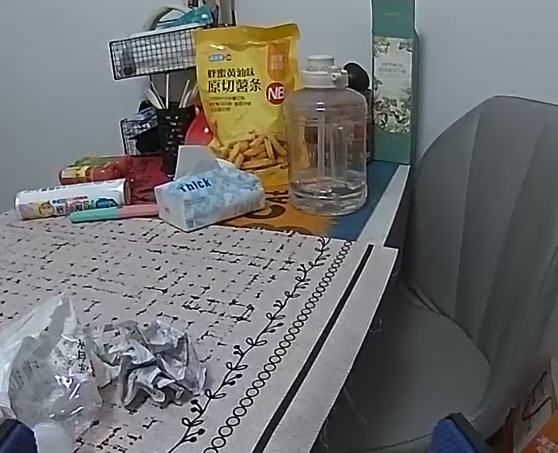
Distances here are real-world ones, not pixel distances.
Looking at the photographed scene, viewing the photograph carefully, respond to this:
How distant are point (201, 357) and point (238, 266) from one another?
0.178 meters

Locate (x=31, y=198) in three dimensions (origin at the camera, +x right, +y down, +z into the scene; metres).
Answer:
(-0.416, -0.055, 0.768)

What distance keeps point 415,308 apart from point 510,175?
0.352 m

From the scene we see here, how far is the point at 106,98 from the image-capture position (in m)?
1.296

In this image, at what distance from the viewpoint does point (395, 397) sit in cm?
78.1

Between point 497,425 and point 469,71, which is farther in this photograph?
point 469,71

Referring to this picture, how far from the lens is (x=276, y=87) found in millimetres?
816

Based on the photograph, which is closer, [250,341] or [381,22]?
[250,341]

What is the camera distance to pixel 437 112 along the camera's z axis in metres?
1.007

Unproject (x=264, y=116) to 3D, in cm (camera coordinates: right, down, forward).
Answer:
(-2.3, -18.6, 83.1)

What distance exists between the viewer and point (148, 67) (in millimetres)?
1051

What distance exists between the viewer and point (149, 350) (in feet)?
1.178

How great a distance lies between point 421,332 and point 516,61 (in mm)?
590

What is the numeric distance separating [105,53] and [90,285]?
0.912m

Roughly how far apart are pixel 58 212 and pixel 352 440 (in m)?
0.600

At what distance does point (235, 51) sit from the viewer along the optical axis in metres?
0.823

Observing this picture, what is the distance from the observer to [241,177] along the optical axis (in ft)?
2.430

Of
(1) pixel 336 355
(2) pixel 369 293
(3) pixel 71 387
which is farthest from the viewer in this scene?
(2) pixel 369 293

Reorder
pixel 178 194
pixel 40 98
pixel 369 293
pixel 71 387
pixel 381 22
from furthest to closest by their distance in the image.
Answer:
pixel 40 98 → pixel 381 22 → pixel 178 194 → pixel 369 293 → pixel 71 387

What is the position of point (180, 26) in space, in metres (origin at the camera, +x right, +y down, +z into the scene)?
(-0.204, -0.439, 1.007)

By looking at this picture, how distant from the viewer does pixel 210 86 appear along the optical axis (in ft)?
2.764

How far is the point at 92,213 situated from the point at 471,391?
69.9cm

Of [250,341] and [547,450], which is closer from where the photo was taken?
[250,341]
